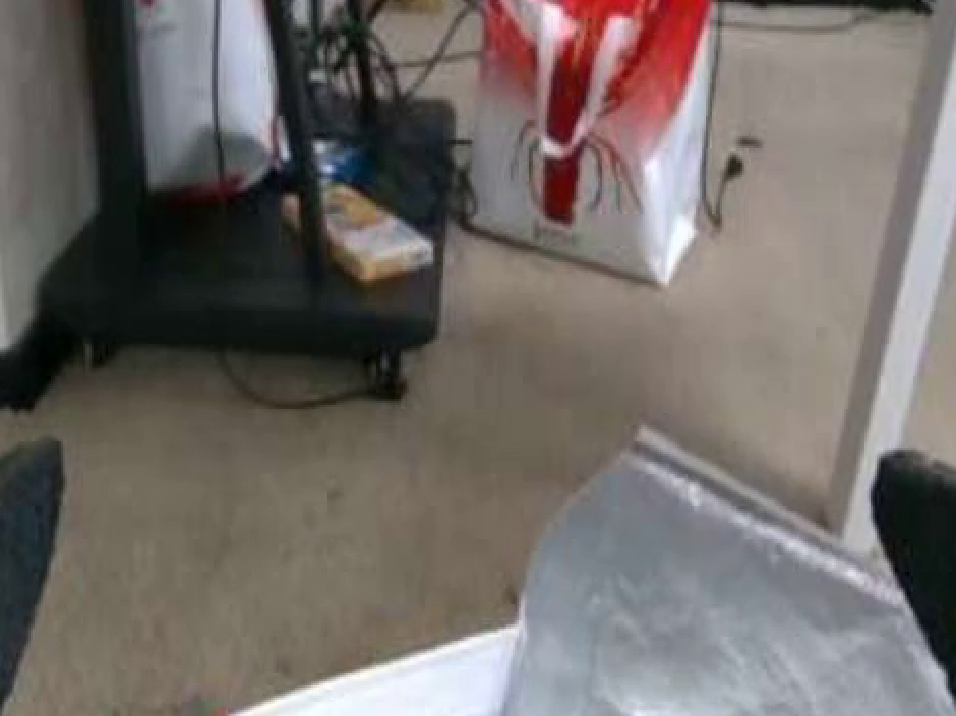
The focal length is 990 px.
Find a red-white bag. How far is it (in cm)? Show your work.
Position in the image: (590, 143)
Endpoints: (481, 87), (705, 107)
Size in the image = √((705 − 481)² + (107 − 87)²) = 225 px
Physical size ≈ 28.3 cm
Distance from the camera = focal length × physical size ÷ size in the image = 990 × 28.3 ÷ 225 = 124.5 cm
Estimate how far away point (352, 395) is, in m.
1.029
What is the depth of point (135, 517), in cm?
86.3
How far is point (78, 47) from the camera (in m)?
1.081
